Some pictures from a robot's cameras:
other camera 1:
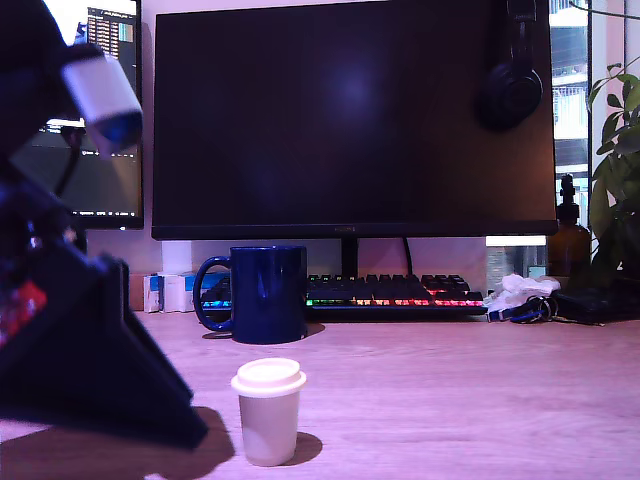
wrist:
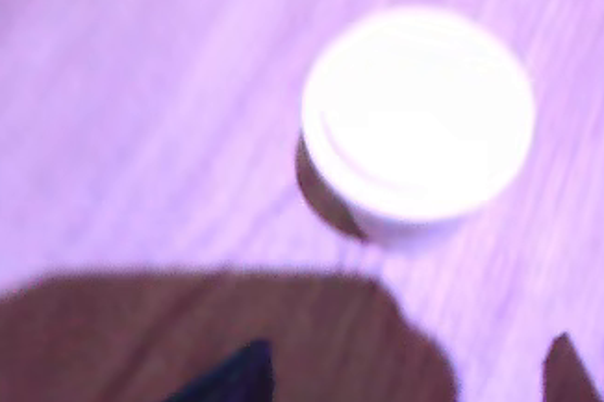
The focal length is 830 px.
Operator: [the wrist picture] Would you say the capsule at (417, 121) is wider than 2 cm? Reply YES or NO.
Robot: YES.
